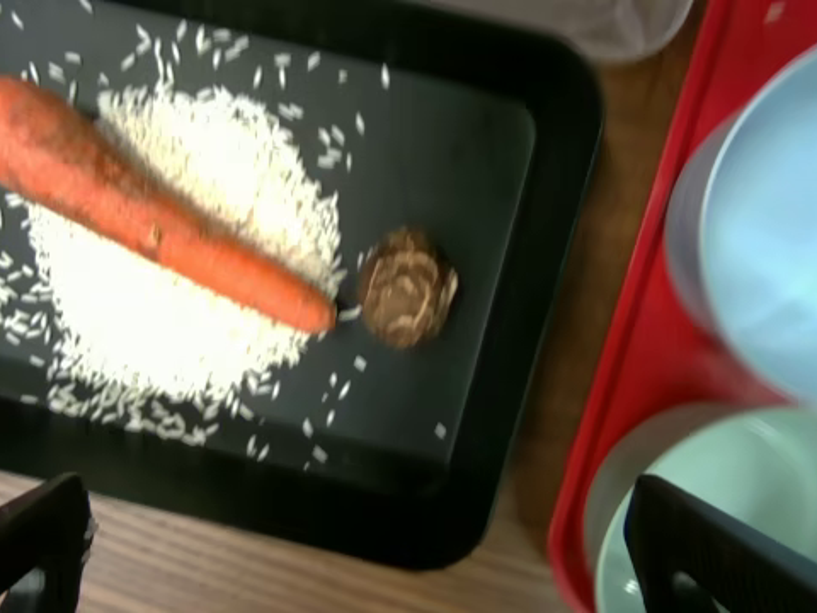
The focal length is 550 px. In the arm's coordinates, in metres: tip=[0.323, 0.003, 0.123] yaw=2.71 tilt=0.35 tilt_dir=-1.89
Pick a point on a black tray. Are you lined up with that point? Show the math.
Black tray: at (390, 504)
Spot straight below the gripper: (374, 358)
Error right in the image ≈ 0.007 m
Error up in the image ≈ -0.061 m
Image right, in the arm's axes = (cos(yaw), sin(yaw)) = (cos(2.71), sin(2.71)) = (-0.908, 0.418)
Image up, in the arm's axes = (-sin(yaw), cos(yaw)) = (-0.418, -0.908)
Move = error right × image right + error up × image up = 0.007 × (-0.908, 0.418) + (-0.061) × (-0.418, -0.908) = (0.019, 0.058) m
New position = tip + move = (0.323, 0.003) + (0.019, 0.058) = (0.342, 0.061) m
Distance to move = √(0.019² + 0.058²) = 0.061 m
Lined up (within 0.02 m)? 0.061 ≥ 0.02, so no
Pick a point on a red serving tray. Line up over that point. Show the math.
Red serving tray: at (666, 366)
Spot straight below the gripper: (374, 358)
Error right in the image ≈ 0.118 m
Error up in the image ≈ -0.002 m
Image right, in the arm's axes = (cos(yaw), sin(yaw)) = (cos(2.71), sin(2.71)) = (-0.908, 0.418)
Image up, in the arm's axes = (-sin(yaw), cos(yaw)) = (-0.418, -0.908)
Move = error right × image right + error up × image up = 0.118 × (-0.908, 0.418) + (-0.002) × (-0.418, -0.908) = (-0.106, 0.051) m
New position = tip + move = (0.323, 0.003) + (-0.106, 0.051) = (0.217, 0.054) m
Distance to move = √((-0.106)² + 0.051²) = 0.118 m
Lined up before the move (within 0.02 m)? 0.118 ≥ 0.02, so no
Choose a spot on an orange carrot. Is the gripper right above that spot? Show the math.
Orange carrot: at (28, 137)
Spot straight below the gripper: (374, 358)
Error right in the image ≈ -0.114 m
Error up in the image ≈ 0.080 m
Image right, in the arm's axes = (cos(yaw), sin(yaw)) = (cos(2.71), sin(2.71)) = (-0.908, 0.418)
Image up, in the arm's axes = (-sin(yaw), cos(yaw)) = (-0.418, -0.908)
Move = error right × image right + error up × image up = -0.114 × (-0.908, 0.418) + 0.080 × (-0.418, -0.908) = (0.070, -0.120) m
New position = tip + move = (0.323, 0.003) + (0.070, -0.120) = (0.393, -0.117) m
Distance to move = √(0.070² + (-0.120)²) = 0.139 m
Lined up (within 0.02 m)? 0.139 ≥ 0.02, so no
